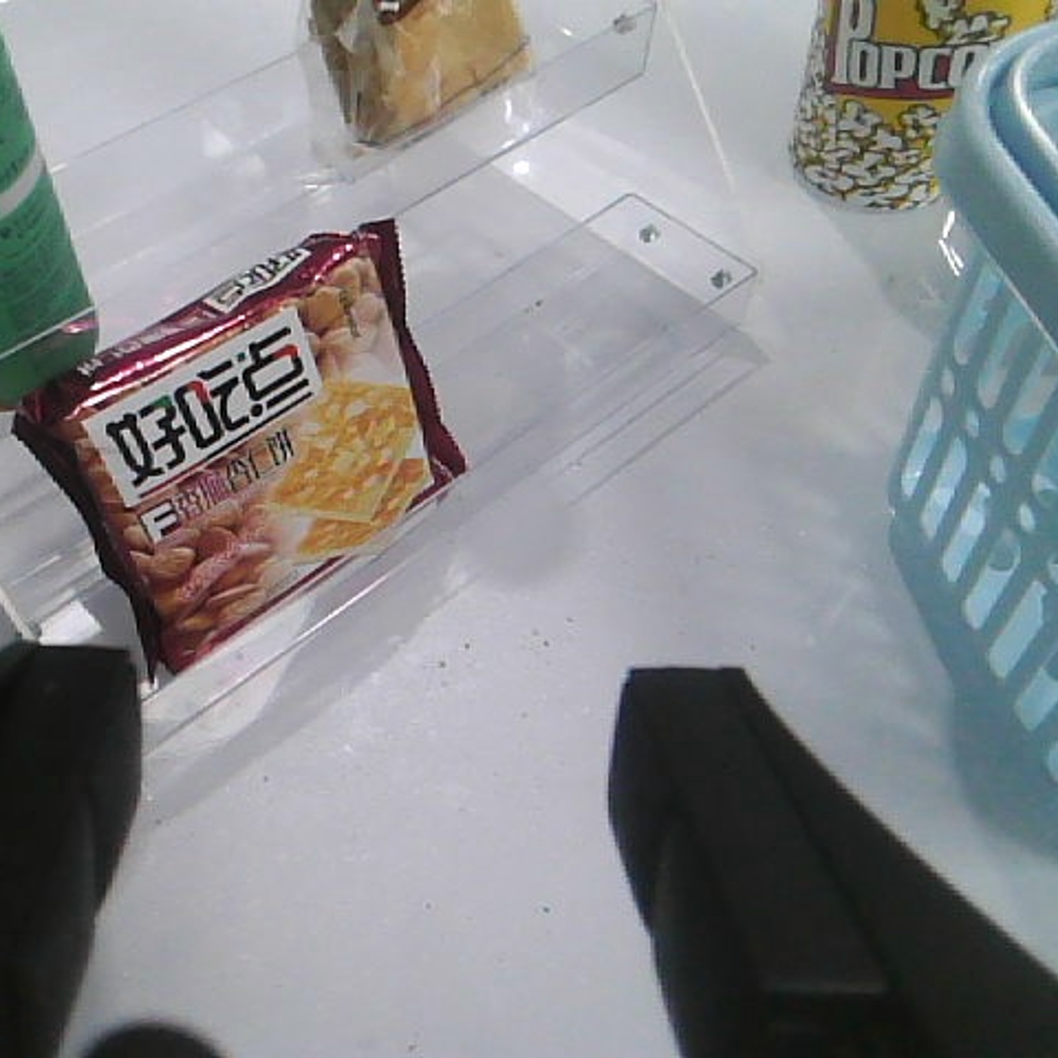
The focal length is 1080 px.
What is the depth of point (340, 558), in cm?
41.0
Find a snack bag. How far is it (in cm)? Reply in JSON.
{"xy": [247, 446], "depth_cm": 36.3}
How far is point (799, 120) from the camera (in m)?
0.567
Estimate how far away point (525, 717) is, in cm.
39.5
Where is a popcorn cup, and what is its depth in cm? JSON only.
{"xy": [889, 60], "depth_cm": 49.3}
